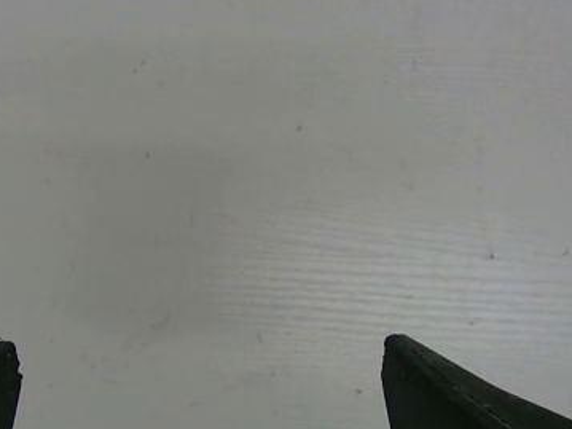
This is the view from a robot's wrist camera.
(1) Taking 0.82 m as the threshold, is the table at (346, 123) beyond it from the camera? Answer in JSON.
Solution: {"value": false}
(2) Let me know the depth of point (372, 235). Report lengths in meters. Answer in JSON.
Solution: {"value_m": 0.342}
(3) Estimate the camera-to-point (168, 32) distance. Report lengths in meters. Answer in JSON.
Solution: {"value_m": 0.381}
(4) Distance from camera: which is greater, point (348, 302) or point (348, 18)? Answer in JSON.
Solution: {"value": "point (348, 18)"}
